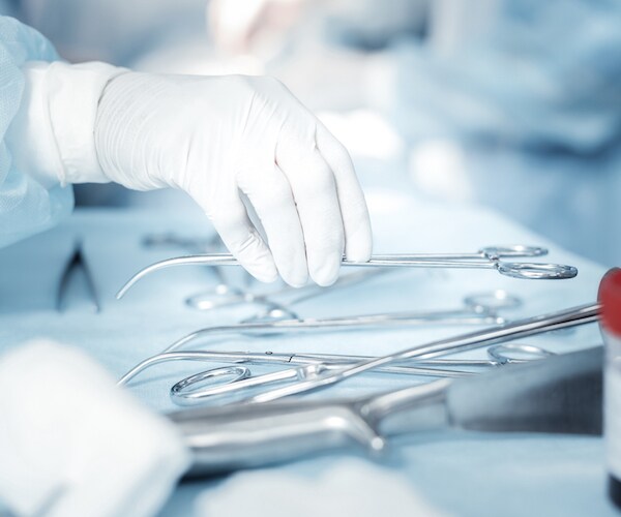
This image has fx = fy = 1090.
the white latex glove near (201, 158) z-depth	0.542 m
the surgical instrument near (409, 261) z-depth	0.531 m
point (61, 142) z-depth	0.593 m
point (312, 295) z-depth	0.641 m
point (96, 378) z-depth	0.410 m
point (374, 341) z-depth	0.564 m
